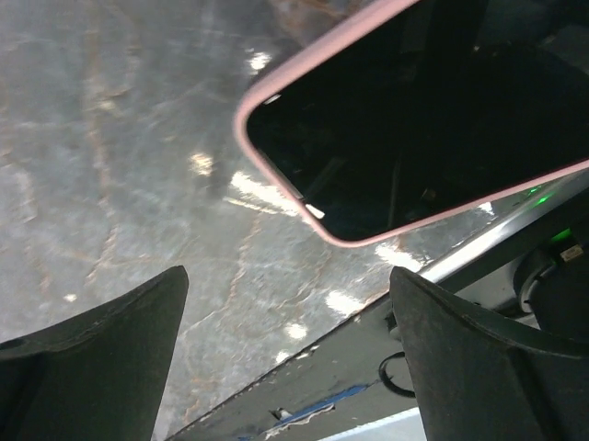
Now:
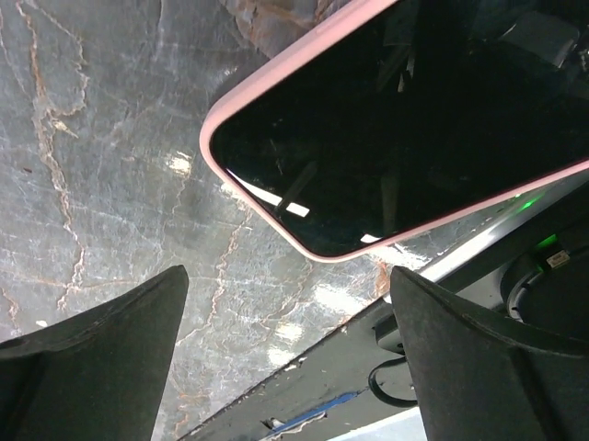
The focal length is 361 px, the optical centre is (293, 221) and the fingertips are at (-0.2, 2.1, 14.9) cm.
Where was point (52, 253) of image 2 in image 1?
[85, 228]
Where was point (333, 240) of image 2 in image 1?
[354, 224]
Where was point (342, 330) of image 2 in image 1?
[356, 319]
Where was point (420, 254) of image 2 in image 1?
[436, 244]
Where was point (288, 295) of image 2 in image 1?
[305, 281]
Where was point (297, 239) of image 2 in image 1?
[320, 221]
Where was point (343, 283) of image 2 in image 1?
[359, 271]
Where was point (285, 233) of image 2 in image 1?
[308, 216]
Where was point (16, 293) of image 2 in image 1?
[49, 266]
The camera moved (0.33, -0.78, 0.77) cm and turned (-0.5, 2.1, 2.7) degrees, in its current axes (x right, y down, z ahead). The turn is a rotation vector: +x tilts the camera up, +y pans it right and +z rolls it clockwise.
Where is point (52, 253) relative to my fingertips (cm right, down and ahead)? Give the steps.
Match in image 1: (85, 228)
Lens distortion: small
Without the rotation = (85, 228) rotated by (0.5, -2.1, -2.7) degrees = (68, 235)
Shift in y = 235 - 253 = -18 px
Pixels from centre = 235 - 221 = 14 px
Depth = (focal length * move down - pixels from centre * move ahead) / shift = (361 * (-0.78) - 14 * 0.77) / (-18) = (-281.58 - 10.78) / (-18) = -292.36 / (-18) = 16.2 cm
Right of the camera = (x - centre x) * depth / focal length = (52 - 293) * 16.2 / 361 = -10.8 cm
Down from the camera = (y - centre y) * depth / focal length = (253 - 221) * 16.2 / 361 = 1.4 cm
Offset = (right, down, depth) - fingertips = (-10.8, 1.4, 16.2) - (-0.2, 2.1, 14.9) = (-10.6, -0.7, 1.3) cm
Between the fingers? no
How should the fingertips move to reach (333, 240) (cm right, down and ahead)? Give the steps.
Match in image 1: (354, 224)
Lens distortion: small
Without the rotation = (354, 224) rotated by (0.5, -2.1, -2.7) degrees = (340, 218)
Shift in y = 218 - 240 = -22 px
Pixels from centre = 218 - 221 = -3 px
Depth = (focal length * move down - pixels from centre * move ahead) / shift = (361 * (-0.78) - (-3) * 0.77) / (-22) = (-281.58 - (-2.31)) / (-22) = -279.27 / (-22) = 12.7 cm
Right of the camera = (x - centre x) * depth / focal length = (333 - 293) * 12.7 / 361 = 1.4 cm
Down from the camera = (y - centre y) * depth / focal length = (240 - 221) * 12.7 / 361 = 0.7 cm
Offset = (right, down, depth) - fingertips = (1.4, 0.7, 12.7) - (-0.2, 2.1, 14.9) = (1.6, -1.4, -2.2) cm
Between the fingers? no
